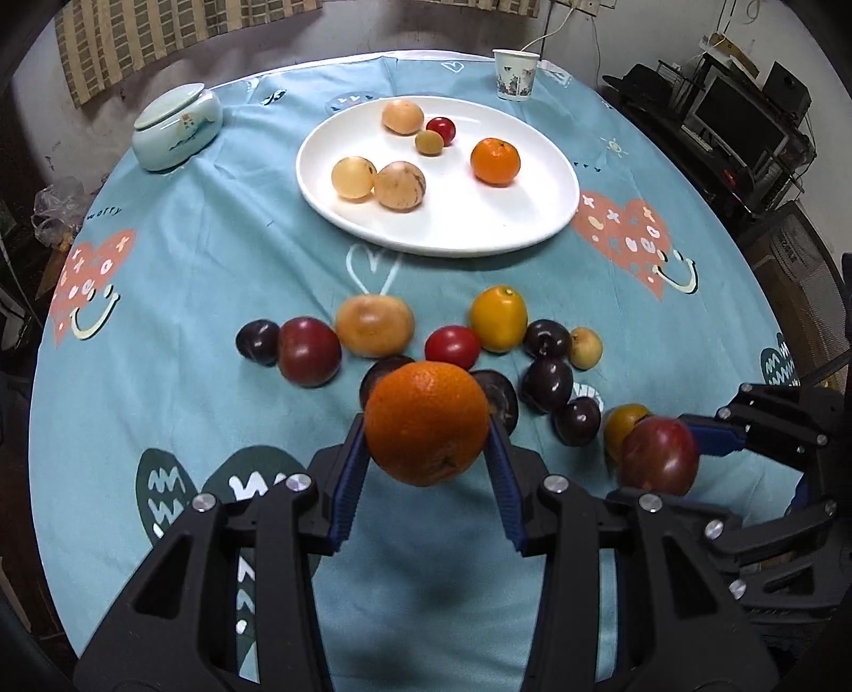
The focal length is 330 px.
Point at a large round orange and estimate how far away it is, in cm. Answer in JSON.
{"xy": [427, 422], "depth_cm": 9.3}
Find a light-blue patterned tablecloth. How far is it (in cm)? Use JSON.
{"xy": [212, 277], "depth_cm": 21.3}
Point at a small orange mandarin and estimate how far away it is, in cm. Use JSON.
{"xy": [494, 160], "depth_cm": 24.9}
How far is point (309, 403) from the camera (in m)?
0.18
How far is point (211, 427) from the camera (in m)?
0.17
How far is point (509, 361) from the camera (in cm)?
20.6
